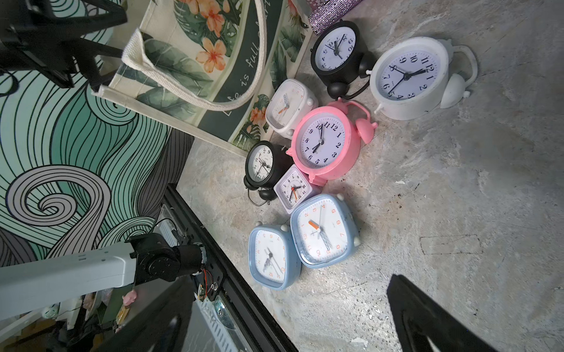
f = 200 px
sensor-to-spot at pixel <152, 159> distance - 625 mm.
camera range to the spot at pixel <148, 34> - 233 mm.
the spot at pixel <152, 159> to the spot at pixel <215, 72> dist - 463 mm.
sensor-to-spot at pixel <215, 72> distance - 302 mm.
